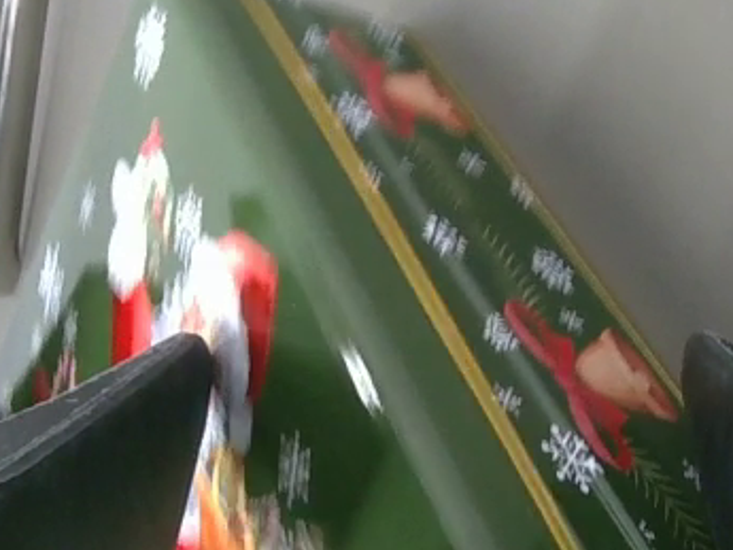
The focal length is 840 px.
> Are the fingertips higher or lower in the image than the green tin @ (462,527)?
Higher.
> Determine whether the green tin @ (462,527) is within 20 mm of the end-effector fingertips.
Nope.
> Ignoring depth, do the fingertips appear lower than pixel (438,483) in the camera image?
Nope.
